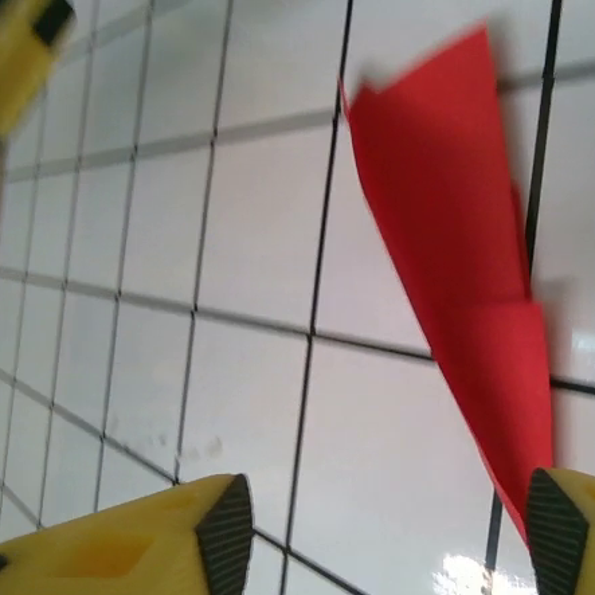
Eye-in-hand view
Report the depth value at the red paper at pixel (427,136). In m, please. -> 0.205
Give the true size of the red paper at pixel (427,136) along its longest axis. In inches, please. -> 6.3
